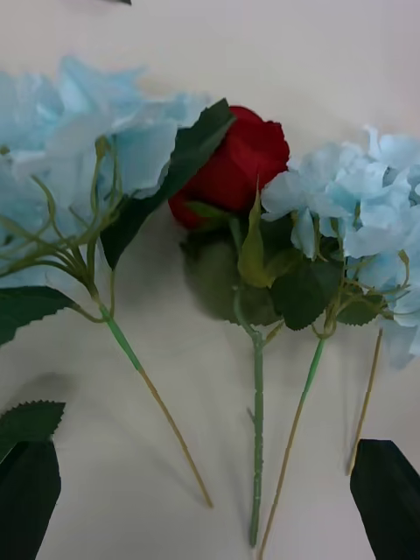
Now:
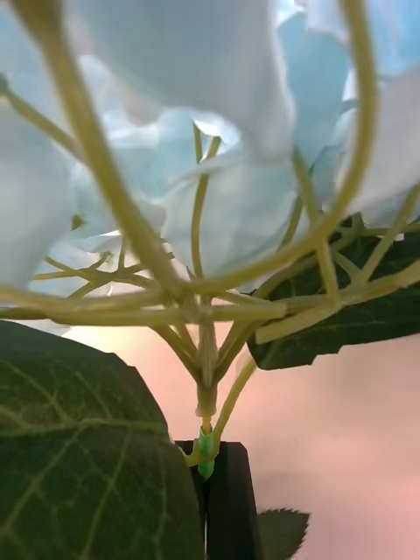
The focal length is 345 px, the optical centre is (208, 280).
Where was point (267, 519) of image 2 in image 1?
[22, 411]
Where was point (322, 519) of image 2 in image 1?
[84, 416]
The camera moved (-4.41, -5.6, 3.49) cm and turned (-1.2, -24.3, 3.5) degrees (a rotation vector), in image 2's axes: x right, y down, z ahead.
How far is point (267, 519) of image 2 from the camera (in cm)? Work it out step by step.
In image 1: (22, 411)
Lens distortion: small
With the camera's turn undone = (22, 411) rotated by (1.2, 24.3, -3.5) degrees = (191, 394)
Parallax in y = 394 − 519 = -125 px
Pixels from centre = 394 − 280 = 114 px
Depth = (focal length × move down − pixels from centre × move ahead) / parallax = (345 × (-5.6) − 114 × 3.49) / (-125) = (-1932 − 397.86) / (-125) = -2329.86 / (-125) = 18.6 cm
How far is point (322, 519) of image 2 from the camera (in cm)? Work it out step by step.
In image 1: (84, 416)
Lens distortion: too large to triangulate
Depth ≈ 20.1 cm
